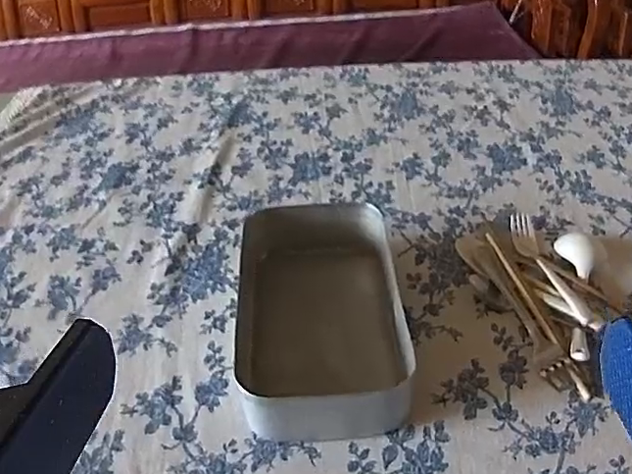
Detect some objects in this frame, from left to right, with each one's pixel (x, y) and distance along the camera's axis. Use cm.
1. gray metal tray: [323, 349], 45.5 cm
2. silver fork: [526, 241], 56.3 cm

